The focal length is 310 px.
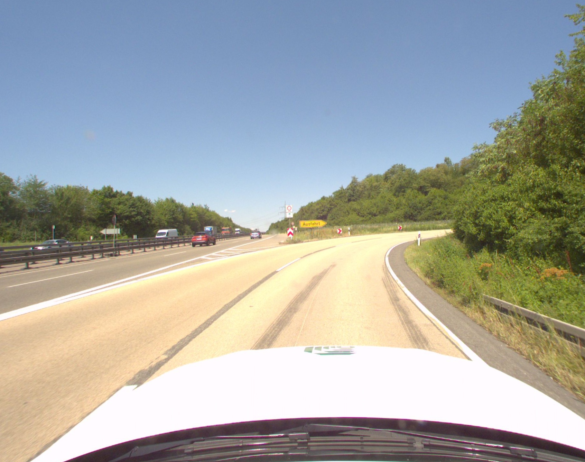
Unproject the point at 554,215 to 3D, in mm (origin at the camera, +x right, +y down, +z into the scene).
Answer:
(7854, -444, 8514)

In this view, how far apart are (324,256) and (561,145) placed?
32.5 feet

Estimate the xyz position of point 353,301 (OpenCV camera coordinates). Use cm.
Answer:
(124, 140, 614)

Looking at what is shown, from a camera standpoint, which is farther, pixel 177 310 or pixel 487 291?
pixel 177 310

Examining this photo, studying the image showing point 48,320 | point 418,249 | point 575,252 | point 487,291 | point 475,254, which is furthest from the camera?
point 418,249

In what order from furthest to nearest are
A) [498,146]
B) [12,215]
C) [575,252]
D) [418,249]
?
[12,215]
[418,249]
[498,146]
[575,252]

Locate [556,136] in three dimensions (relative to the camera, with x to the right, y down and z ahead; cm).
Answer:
(782, -275, 839)

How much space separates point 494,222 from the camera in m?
10.5

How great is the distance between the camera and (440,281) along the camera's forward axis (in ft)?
24.9

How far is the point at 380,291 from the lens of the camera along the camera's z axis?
7.00 meters

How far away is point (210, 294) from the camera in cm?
731

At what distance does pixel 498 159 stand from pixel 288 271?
10.3 m

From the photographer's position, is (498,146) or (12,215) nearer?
(498,146)

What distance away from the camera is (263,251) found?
18.4m

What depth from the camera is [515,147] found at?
1172 cm

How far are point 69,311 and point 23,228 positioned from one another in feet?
248

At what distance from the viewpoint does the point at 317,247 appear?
20818 mm

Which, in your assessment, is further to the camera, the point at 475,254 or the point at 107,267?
the point at 107,267

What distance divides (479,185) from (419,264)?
23.1 feet

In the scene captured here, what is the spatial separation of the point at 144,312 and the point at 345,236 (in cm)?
2845

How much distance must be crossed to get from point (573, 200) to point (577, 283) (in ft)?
8.52

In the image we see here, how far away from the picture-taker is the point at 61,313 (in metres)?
6.14

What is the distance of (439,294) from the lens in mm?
6636
